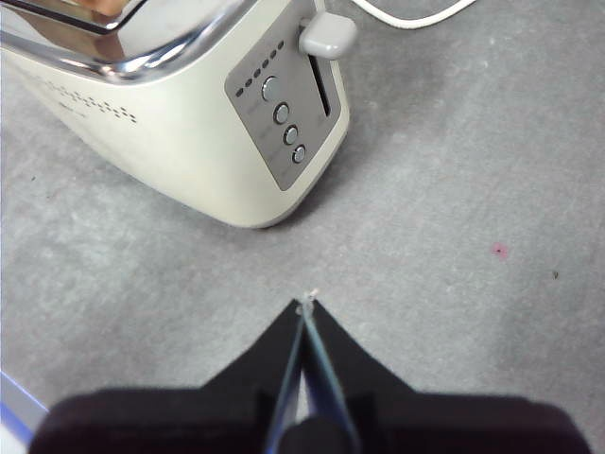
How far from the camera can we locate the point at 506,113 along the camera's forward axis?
348 mm

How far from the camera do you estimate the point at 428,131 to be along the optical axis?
1.176 ft

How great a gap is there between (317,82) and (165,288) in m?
0.204

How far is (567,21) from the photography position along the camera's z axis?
37.6 cm

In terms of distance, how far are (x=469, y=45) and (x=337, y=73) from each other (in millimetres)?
159

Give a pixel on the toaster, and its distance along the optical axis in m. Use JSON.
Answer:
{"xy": [169, 141], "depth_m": 0.243}

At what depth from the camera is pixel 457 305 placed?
0.289 metres

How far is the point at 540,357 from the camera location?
0.263 m

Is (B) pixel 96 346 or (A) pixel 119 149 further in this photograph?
(B) pixel 96 346

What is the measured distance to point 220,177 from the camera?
0.273 metres

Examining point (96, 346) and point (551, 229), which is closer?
point (551, 229)

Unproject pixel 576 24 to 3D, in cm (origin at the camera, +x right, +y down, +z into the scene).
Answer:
(23.3, -17.6, 37.2)

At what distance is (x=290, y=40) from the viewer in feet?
0.805

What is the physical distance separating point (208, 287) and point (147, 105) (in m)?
0.168

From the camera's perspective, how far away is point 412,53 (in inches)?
15.88

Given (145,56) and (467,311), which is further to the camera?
(467,311)

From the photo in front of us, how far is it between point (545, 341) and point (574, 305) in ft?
0.100

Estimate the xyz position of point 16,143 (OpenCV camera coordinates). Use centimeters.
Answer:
(-33.5, -9.4, 48.7)

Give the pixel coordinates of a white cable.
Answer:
(409,24)
